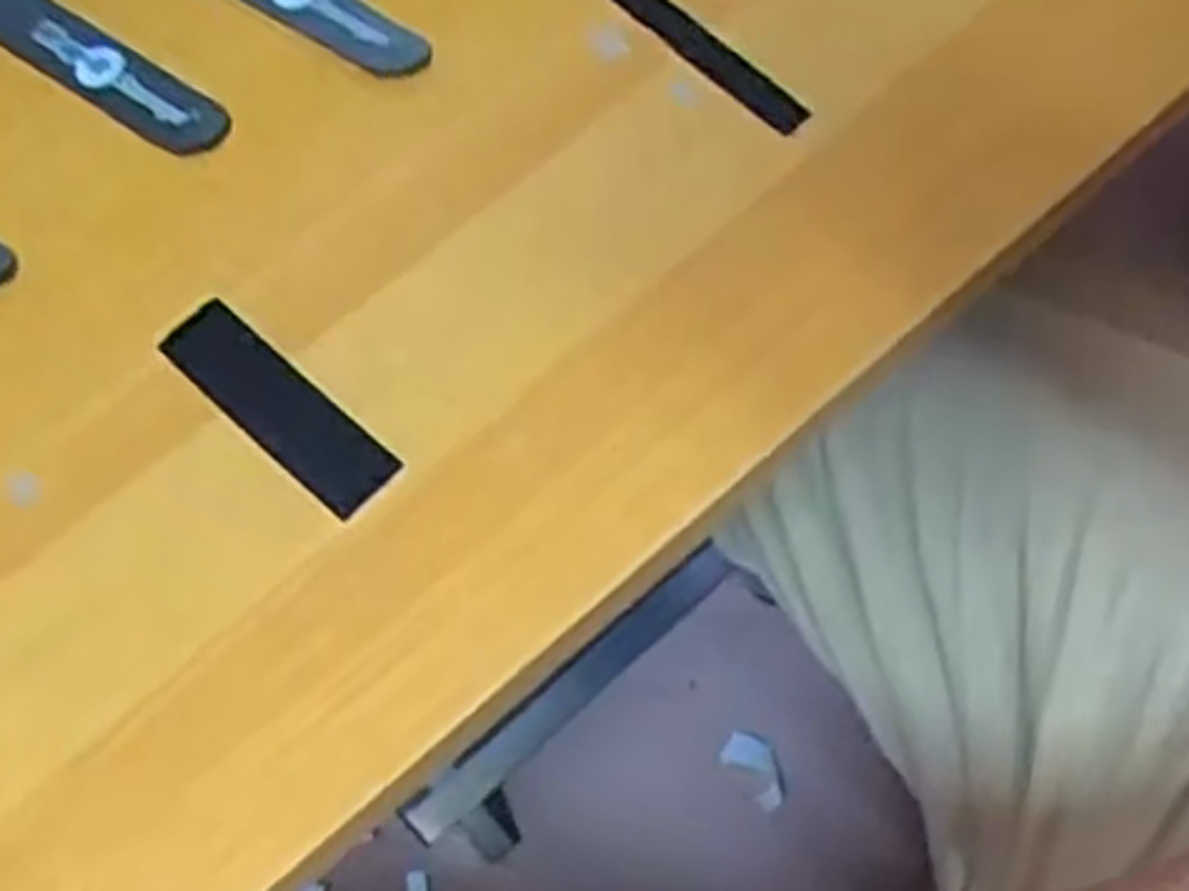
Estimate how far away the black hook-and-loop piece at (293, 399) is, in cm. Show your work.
Opposite edges: (181, 322), (376, 495)
Actual span ~ 6.1 cm
Span in the image = sqrt((376 - 181)**2 + (495 - 322)**2) = 261 px
Focal length ~ 1420 px
Distance from the camera = focal length * actual span / span in the image = 1420 * 6.1 / 261 = 33.2 cm
